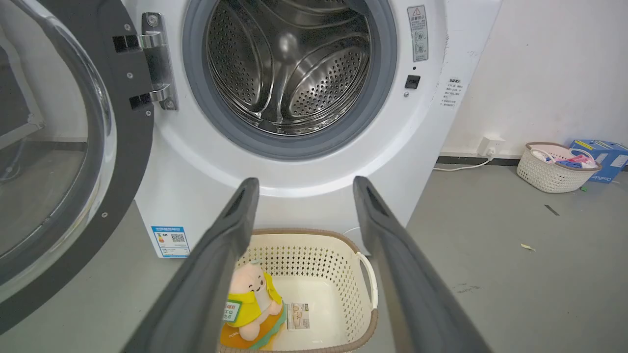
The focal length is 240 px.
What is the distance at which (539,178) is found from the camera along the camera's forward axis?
3.424 ft

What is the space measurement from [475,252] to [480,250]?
2.2 centimetres

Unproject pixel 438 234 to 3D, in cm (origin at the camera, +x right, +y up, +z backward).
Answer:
(41.4, -20.4, -77.6)

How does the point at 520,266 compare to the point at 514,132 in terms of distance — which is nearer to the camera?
the point at 520,266

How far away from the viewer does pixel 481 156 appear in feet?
3.682

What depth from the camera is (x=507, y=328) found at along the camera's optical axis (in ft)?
1.768

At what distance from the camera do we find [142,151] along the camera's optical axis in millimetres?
351

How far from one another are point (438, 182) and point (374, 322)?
804mm

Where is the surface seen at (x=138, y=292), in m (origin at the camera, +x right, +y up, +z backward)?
(-0.394, -0.276, -0.533)

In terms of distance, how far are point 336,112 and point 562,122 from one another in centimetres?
132.3

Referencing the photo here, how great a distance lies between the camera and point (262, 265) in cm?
56.6

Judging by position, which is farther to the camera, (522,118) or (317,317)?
(522,118)

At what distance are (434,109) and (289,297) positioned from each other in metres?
0.499

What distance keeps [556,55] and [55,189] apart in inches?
60.17

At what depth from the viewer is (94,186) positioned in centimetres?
24.6

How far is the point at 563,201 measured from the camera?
98.7 centimetres

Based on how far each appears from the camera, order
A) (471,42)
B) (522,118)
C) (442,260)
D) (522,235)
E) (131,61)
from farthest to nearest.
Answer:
1. (522,118)
2. (522,235)
3. (442,260)
4. (471,42)
5. (131,61)

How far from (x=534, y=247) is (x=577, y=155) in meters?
0.731

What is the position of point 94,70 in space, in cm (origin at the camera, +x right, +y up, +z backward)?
(-19.0, 8.9, -20.2)

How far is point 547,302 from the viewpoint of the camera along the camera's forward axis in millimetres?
598

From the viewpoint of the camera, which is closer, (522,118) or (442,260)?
(442,260)

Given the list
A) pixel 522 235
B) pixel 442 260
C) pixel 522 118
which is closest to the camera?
pixel 442 260

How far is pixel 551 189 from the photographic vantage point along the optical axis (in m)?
1.032
